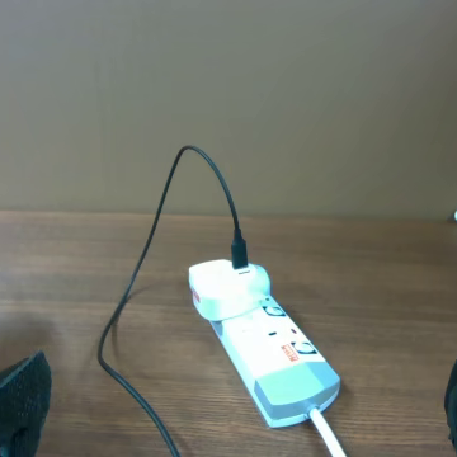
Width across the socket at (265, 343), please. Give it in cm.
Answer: 6.5
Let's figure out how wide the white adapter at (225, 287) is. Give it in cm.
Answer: 6.5
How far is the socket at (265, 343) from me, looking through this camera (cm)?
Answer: 34.4
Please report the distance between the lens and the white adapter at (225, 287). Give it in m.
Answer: 0.363
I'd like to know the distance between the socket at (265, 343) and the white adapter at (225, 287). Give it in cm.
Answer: 5.9
